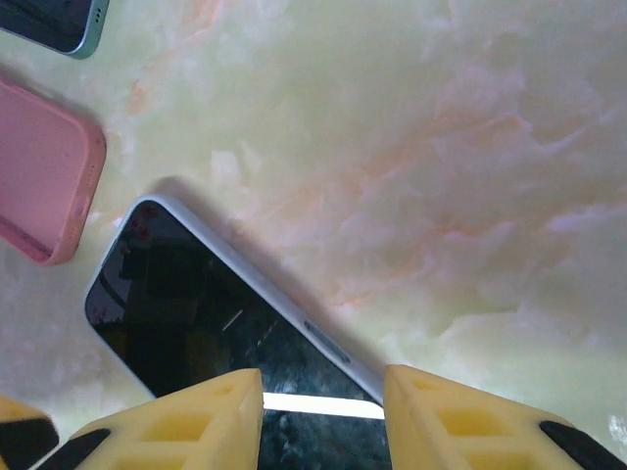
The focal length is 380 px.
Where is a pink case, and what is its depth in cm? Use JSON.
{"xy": [53, 151], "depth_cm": 18.7}
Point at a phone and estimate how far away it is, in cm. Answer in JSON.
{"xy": [181, 307], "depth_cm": 15.4}
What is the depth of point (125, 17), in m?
0.170
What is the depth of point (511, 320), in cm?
12.3
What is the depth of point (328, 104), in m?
0.140
